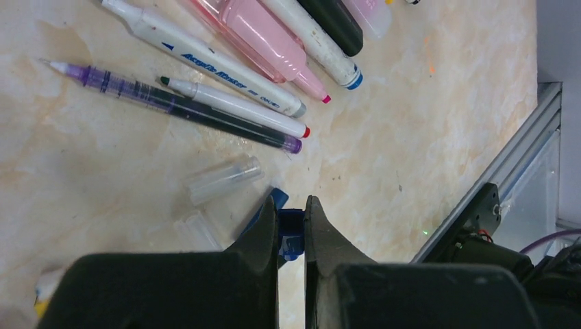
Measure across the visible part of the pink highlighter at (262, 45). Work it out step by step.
Physical size ≈ 2.5 cm
Edge pixels: (250, 60), (282, 24)
Apparent size = √((282 - 250)² + (60 - 24)²) = 48 px
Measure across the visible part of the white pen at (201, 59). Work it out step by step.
Physical size ≈ 1.2 cm
Edge pixels: (196, 68), (209, 46)
Apparent size = √((209 - 196)² + (68 - 46)²) = 26 px
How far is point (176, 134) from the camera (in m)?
0.14
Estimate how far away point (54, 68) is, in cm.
11.4
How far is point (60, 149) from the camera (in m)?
0.12
